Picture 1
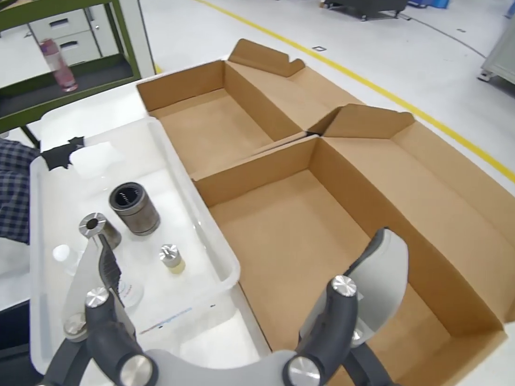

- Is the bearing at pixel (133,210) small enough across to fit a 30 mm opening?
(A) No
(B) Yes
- A
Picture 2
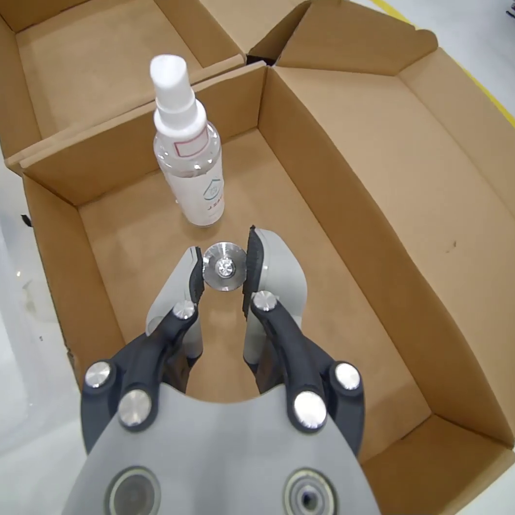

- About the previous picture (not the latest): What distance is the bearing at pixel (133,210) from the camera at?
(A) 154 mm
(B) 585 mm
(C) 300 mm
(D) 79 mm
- C
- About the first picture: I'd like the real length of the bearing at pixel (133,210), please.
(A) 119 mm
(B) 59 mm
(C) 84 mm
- C
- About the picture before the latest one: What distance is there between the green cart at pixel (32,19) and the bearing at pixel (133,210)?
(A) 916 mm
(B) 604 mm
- A
